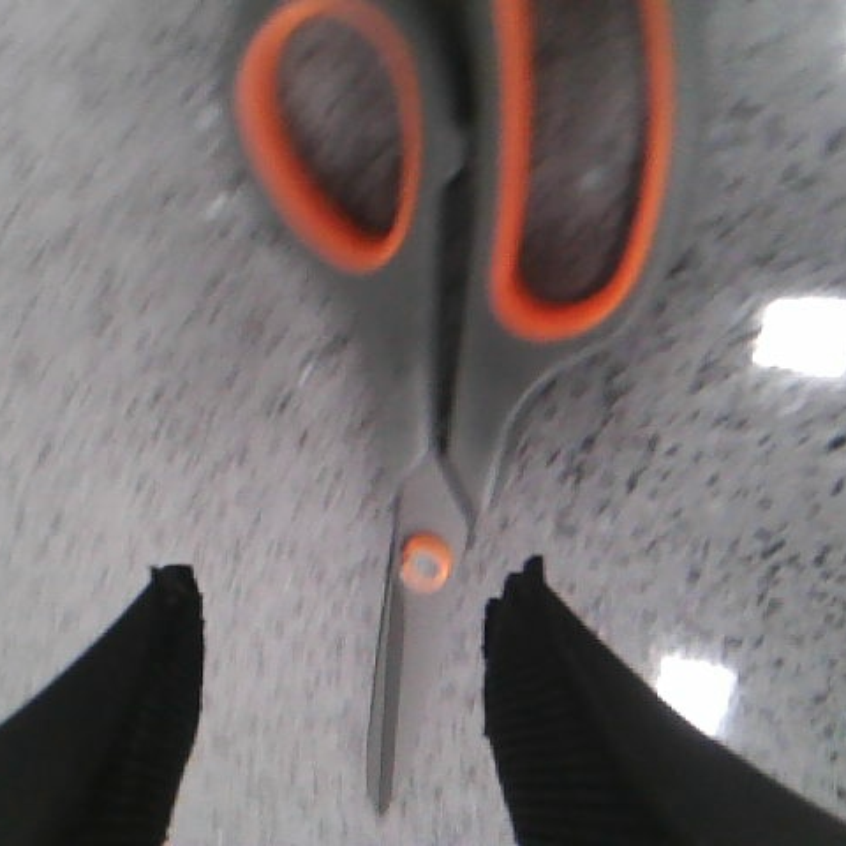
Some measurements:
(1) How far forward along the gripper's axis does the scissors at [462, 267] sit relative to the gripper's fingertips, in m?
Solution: roughly 0.050 m
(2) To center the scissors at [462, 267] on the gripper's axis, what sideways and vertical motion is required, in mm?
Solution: right: 21 mm, then up: 39 mm
